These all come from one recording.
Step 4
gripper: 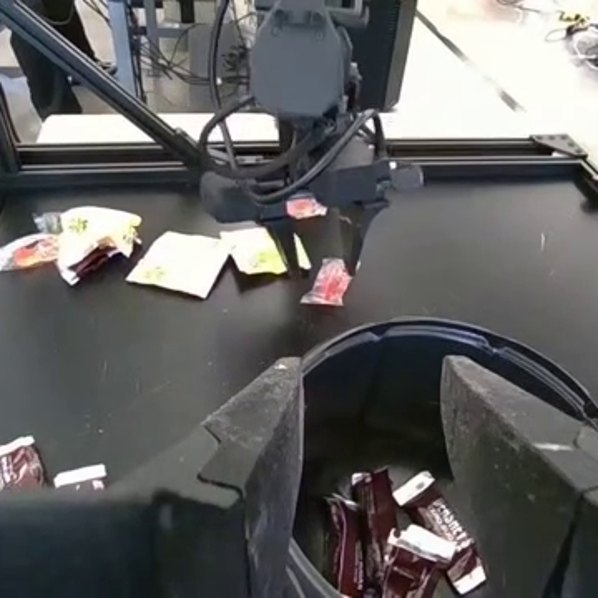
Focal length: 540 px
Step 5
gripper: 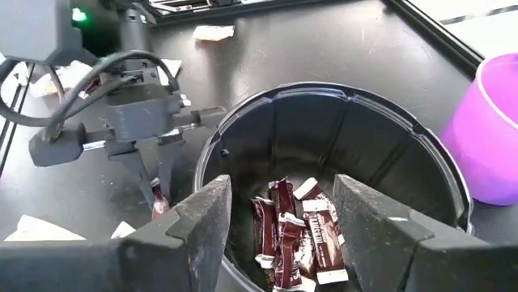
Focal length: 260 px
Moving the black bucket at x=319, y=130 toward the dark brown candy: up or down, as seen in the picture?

Down

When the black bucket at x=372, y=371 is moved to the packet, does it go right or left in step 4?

Left

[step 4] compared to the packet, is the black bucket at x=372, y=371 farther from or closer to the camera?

Closer

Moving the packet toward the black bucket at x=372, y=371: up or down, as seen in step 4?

Down

